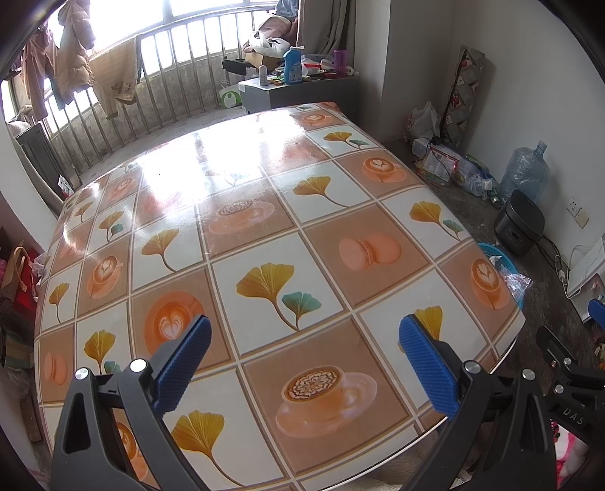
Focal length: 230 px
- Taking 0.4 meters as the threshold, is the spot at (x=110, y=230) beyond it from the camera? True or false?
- false
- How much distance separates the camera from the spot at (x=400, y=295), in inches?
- about 7.1 inches
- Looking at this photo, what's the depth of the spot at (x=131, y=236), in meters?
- about 0.233 meters
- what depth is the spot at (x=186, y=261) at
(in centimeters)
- about 20.8 centimeters
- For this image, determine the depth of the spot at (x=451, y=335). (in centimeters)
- about 15.6 centimeters
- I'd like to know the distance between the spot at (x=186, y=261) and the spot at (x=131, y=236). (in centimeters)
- about 10.9 centimeters
